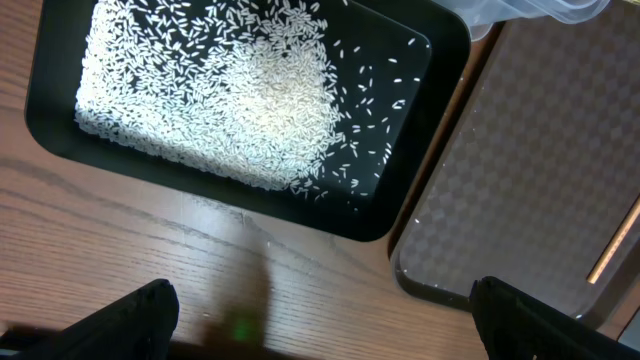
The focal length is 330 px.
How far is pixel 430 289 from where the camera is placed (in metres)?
0.345

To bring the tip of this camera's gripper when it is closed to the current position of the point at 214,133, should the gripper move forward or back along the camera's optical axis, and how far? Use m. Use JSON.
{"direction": "forward", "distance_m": 0.167}

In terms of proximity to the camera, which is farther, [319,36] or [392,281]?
[392,281]

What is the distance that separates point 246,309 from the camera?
319 millimetres

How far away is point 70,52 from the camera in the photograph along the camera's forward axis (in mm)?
221

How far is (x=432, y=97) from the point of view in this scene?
0.270 m

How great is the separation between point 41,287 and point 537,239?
0.484 meters

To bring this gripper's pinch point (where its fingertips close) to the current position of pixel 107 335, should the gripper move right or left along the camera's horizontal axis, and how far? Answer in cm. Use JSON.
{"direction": "left", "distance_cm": 4.5}

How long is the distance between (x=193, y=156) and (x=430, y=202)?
0.220 metres

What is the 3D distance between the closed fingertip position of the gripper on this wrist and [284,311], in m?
0.254

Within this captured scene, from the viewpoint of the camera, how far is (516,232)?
1.121 feet

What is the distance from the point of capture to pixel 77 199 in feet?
0.866

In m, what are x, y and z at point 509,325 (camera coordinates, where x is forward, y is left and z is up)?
(0.075, -0.044, -0.034)

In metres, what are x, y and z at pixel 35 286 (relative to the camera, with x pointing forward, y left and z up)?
(0.280, 0.250, -0.092)

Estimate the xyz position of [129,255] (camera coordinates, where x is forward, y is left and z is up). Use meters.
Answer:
(0.285, 0.171, -0.066)

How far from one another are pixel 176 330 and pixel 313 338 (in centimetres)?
13.7

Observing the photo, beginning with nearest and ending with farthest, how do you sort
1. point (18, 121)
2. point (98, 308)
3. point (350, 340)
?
1. point (18, 121)
2. point (98, 308)
3. point (350, 340)

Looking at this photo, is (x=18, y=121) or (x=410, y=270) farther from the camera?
(x=410, y=270)

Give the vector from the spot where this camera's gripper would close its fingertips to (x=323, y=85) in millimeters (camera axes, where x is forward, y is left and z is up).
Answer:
(171, -2, 112)

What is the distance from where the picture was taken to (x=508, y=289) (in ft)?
0.266

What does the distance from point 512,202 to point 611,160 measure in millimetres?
115

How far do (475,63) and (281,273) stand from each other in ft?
0.857

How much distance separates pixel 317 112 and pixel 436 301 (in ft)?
0.772

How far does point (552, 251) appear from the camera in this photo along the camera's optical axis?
0.356m

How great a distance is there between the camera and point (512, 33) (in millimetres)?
279

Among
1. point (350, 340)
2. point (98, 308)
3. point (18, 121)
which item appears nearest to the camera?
point (18, 121)

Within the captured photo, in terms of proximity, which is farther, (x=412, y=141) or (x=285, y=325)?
(x=285, y=325)
